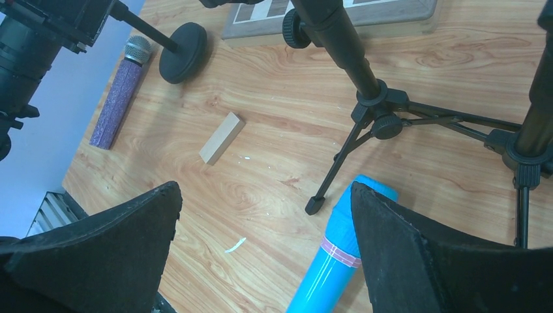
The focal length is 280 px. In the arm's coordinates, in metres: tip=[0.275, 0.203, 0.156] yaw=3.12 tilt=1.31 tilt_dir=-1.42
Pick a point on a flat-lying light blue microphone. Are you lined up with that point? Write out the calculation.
Flat-lying light blue microphone: at (336, 261)
Spot straight below the gripper: (334, 216)
Offset right in the image ≈ -0.003 m
Offset up in the image ≈ -0.034 m
Image right, in the arm's axes = (cos(yaw), sin(yaw)) = (cos(3.12), sin(3.12)) = (-1.000, 0.022)
Image up, in the arm's axes = (-sin(yaw), cos(yaw)) = (-0.022, -1.000)
Move = offset right × image right + offset up × image up = -0.003 × (-1.000, 0.022) + (-0.034) × (-0.022, -1.000) = (0.004, 0.034) m
Goal = tip + move = (0.275, 0.203) + (0.004, 0.034) = (0.279, 0.237) m
Distance to move = √(0.004² + 0.034²) = 0.034 m
Lined up (within 0.02 m)? 0.034 ≥ 0.02, so no
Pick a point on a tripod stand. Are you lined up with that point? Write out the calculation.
Tripod stand: at (317, 22)
Spot straight below the gripper: (334, 216)
Offset right in the image ≈ 0.048 m, after correcting for the viewing angle (in raw pixels, the point is left of the landing spot)
Offset up in the image ≈ 0.069 m
Image right, in the arm's axes = (cos(yaw), sin(yaw)) = (cos(3.12), sin(3.12)) = (-1.000, 0.022)
Image up, in the arm's axes = (-sin(yaw), cos(yaw)) = (-0.022, -1.000)
Move = offset right × image right + offset up × image up = 0.048 × (-1.000, 0.022) + 0.069 × (-0.022, -1.000) = (-0.050, -0.068) m
Goal = tip + move = (0.275, 0.203) + (-0.050, -0.068) = (0.225, 0.135) m
Distance to move = √((-0.050)² + (-0.068)²) = 0.084 m
Lined up (within 0.02 m)? 0.084 ≥ 0.02, so no
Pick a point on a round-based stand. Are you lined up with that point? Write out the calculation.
Round-based stand: at (181, 63)
Spot straight below the gripper: (334, 216)
Offset right in the image ≈ -0.240 m
Offset up in the image ≈ 0.267 m
Image right, in the arm's axes = (cos(yaw), sin(yaw)) = (cos(3.12), sin(3.12)) = (-1.000, 0.022)
Image up, in the arm's axes = (-sin(yaw), cos(yaw)) = (-0.022, -1.000)
Move = offset right × image right + offset up × image up = -0.240 × (-1.000, 0.022) + 0.267 × (-0.022, -1.000) = (0.234, -0.272) m
Goal = tip + move = (0.275, 0.203) + (0.234, -0.272) = (0.509, -0.069) m
Distance to move = √(0.234² + (-0.272)²) = 0.359 m
Lined up (within 0.02 m)? 0.359 ≥ 0.02, so no
